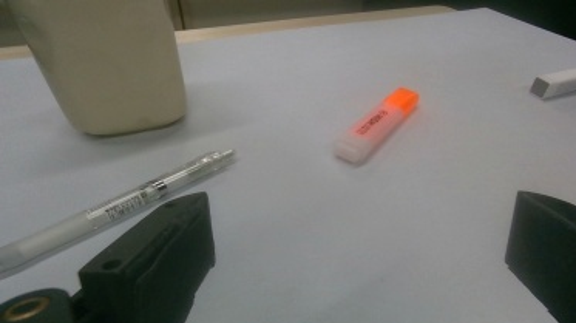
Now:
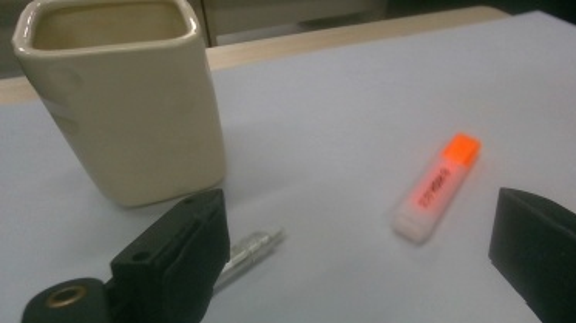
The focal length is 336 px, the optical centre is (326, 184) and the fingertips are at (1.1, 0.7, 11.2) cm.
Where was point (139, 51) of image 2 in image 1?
out of view
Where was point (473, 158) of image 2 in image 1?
[411, 106]
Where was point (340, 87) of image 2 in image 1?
[297, 56]
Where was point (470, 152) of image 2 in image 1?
[407, 100]
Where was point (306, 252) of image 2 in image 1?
[254, 169]
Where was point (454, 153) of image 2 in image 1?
[393, 100]
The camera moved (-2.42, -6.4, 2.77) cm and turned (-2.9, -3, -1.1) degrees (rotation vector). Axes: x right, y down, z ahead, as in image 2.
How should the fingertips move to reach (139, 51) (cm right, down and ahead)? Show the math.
Match in image 1: out of view, so can't triangulate
Depth ≈ 15.3 cm
Right of the camera = (x - centre x) · depth / focal length = (139 - 326) · 15.3 / 336 = -8.5 cm
Down from the camera = (y - centre y) · depth / focal length = (51 - 184) · 15.3 / 336 = -6.1 cm
From the fingertips = (right, down, depth) - fingertips = (-8.5, -6.1, 15.3) - (1.1, 0.7, 11.2) = (-9.6, -6.8, 4.1) cm
Between the fingers? no
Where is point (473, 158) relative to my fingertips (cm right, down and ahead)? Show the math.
Match in image 1: (411, 106)
Lens distortion: small
Without the rotation = (411, 106) rotated by (2.9, 3, 1.1) degrees = (433, 88)
Parallax in y = 88 - 158 = -70 px
Pixels from centre = 88 - 184 = -96 px
Depth = (focal length · move down - pixels from centre · move ahead) / parallax = (336 · (-6.4) - (-96) · 2.77) / (-70) = (-2150.4 - (-265.92)) / (-70) = -1884.48 / (-70) = 26.9 cm
Right of the camera = (x - centre x) · depth / focal length = (473 - 326) · 26.9 / 336 = 11.8 cm
Down from the camera = (y - centre y) · depth / focal length = (158 - 184) · 26.9 / 336 = -2.1 cm
From the fingertips = (right, down, depth) - fingertips = (11.8, -2.1, 26.9) - (1.1, 0.7, 11.2) = (10.7, -2.8, 15.7) cm
Between the fingers? no
